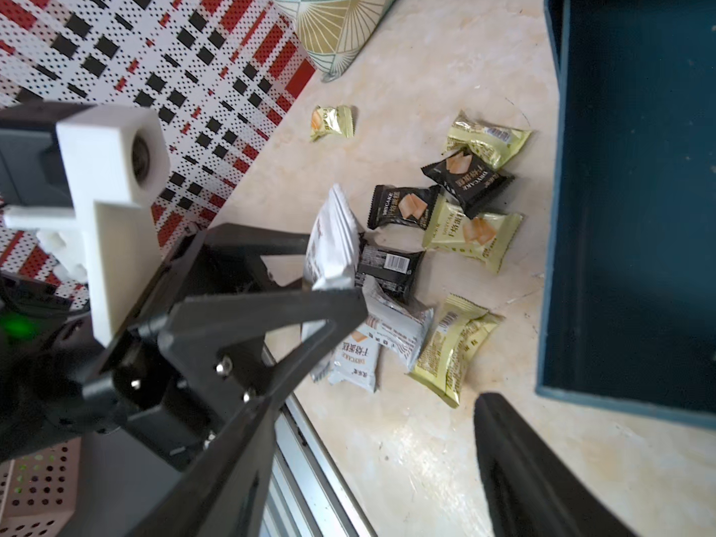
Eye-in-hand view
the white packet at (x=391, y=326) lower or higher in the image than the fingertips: higher
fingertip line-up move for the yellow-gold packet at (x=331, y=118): left: 5.8 cm / up: 0.6 cm
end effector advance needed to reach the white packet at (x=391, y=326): 17.9 cm
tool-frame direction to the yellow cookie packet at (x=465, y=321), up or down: down
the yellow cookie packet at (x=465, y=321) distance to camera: 28.6 cm
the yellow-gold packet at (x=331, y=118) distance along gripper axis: 44.0 cm
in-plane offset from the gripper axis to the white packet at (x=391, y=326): right: 1.9 cm / down: 12.4 cm
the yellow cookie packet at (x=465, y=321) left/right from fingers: right: 8.0 cm
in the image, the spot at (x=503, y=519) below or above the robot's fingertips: below
